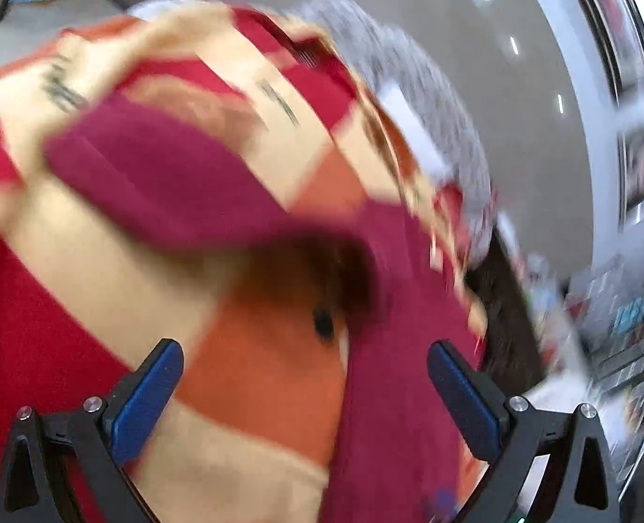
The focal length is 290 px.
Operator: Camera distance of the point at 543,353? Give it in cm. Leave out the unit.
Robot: 97.4
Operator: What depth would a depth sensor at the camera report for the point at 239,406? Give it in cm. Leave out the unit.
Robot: 14.5
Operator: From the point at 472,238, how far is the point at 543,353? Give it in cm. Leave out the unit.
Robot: 65.8
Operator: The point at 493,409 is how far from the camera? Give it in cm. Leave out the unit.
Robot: 6.4
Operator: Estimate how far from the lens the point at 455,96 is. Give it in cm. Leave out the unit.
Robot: 92.4
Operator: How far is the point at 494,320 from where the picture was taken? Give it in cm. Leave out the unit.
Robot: 125.3
